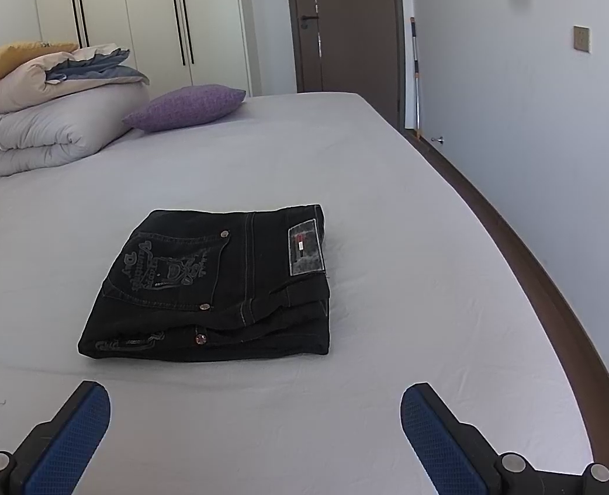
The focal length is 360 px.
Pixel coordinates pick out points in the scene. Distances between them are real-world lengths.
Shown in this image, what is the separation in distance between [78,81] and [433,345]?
4.206 feet

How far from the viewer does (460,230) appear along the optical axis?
486 millimetres

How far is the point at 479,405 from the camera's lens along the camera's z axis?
0.26 metres

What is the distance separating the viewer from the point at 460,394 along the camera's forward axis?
0.27 metres

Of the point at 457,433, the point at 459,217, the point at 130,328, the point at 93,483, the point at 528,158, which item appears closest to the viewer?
the point at 457,433

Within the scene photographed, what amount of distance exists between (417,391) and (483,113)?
2162 millimetres

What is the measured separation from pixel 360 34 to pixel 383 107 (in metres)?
0.68

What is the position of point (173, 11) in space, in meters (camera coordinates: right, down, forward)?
(-0.838, -1.684, 2.027)

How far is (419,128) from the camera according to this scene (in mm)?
2992

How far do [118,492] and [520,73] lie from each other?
1948 millimetres

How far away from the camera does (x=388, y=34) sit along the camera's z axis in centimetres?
269.6

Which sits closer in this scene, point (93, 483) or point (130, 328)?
point (93, 483)

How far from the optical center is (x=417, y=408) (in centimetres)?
9.8

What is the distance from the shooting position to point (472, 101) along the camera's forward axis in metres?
1.93

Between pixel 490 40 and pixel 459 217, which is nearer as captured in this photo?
pixel 459 217

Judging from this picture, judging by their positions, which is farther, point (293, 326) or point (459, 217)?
point (459, 217)

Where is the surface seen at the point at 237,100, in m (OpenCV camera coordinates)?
(-0.210, -0.498, 1.136)

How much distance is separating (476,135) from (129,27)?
95.65 inches

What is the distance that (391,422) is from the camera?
0.25 m

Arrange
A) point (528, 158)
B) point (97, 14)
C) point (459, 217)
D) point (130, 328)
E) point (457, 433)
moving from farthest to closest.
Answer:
1. point (97, 14)
2. point (528, 158)
3. point (459, 217)
4. point (130, 328)
5. point (457, 433)

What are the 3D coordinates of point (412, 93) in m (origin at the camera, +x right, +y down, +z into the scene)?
(0.990, -1.378, 2.945)

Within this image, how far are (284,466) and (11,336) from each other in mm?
362

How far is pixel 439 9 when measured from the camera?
6.754 feet
